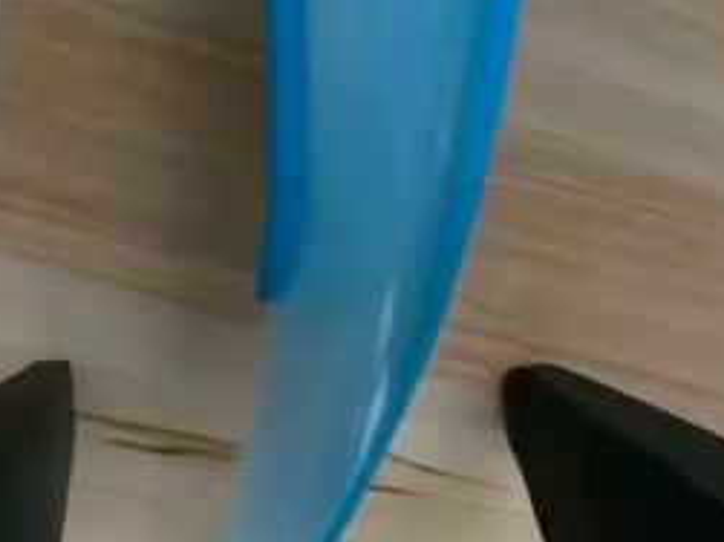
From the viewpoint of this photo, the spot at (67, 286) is 9 centimeters away.
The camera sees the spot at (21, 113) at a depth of 8 centimeters.
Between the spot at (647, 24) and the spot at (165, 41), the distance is 4 centimeters.
